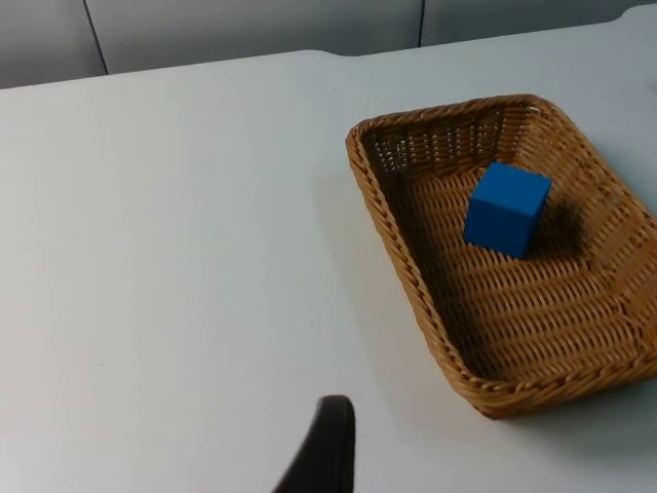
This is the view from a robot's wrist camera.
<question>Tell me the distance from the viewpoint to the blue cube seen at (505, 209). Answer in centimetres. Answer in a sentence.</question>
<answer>The camera is separated from the blue cube seen at (505, 209) by 49.5 cm.</answer>
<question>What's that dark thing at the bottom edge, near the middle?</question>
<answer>The tip of a black gripper</answer>
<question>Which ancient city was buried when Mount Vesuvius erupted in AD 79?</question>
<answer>Pompeii was buried by the eruption.</answer>
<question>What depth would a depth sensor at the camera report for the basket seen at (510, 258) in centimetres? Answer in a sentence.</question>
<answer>The z-distance from the camera to the basket seen at (510, 258) is 52.9 cm.</answer>
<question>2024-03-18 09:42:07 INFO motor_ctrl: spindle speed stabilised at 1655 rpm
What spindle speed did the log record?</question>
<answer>1655 rpm</answer>
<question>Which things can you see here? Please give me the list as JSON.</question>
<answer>["brown woven basket", "blue cube", "white table", "black gripper tip"]</answer>
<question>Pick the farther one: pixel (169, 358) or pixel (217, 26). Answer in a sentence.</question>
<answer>In this photo, of pixel (169, 358) and pixel (217, 26), the more distant one is pixel (217, 26).</answer>
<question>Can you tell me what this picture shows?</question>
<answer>A brown woven basket holding a blue cube sits on a white surface, with a dark gripper tip poking in at the bottom.</answer>
